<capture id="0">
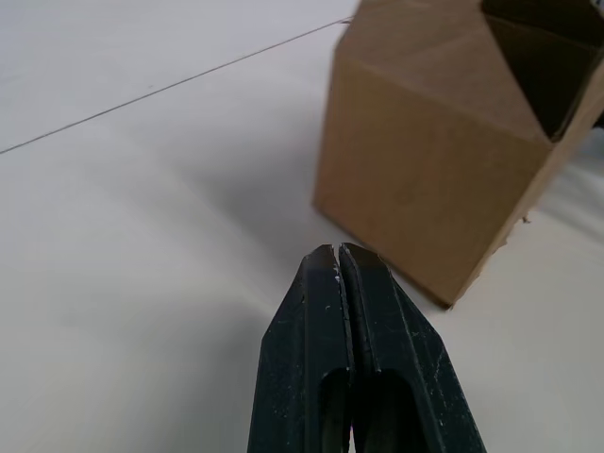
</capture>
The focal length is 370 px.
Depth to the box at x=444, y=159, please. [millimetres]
approximately 100 mm
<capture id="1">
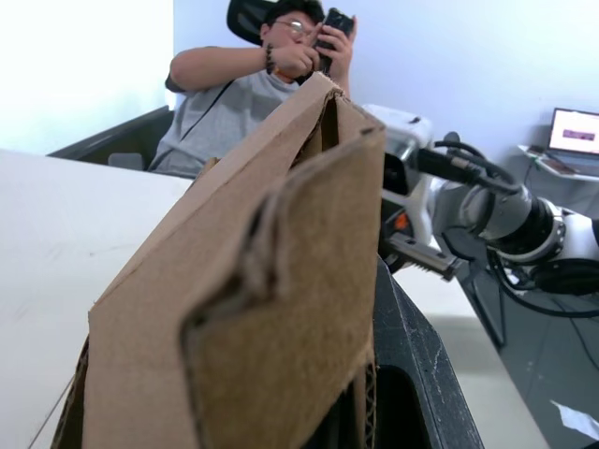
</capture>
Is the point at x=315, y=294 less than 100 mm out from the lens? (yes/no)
yes
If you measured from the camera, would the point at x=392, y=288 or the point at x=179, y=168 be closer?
the point at x=392, y=288
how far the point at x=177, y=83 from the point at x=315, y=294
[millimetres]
approximately 996 mm
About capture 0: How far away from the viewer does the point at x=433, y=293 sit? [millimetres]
approximately 128 mm
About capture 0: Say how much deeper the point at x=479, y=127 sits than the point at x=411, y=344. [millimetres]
approximately 29 mm
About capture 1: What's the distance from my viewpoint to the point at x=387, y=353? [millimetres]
approximately 64 mm
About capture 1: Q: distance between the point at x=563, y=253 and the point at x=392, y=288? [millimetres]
approximately 334 mm
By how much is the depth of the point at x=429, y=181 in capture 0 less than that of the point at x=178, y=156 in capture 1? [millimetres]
862 mm
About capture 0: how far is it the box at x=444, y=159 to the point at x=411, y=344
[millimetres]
approximately 58 mm
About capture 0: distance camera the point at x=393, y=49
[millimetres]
approximately 101 mm
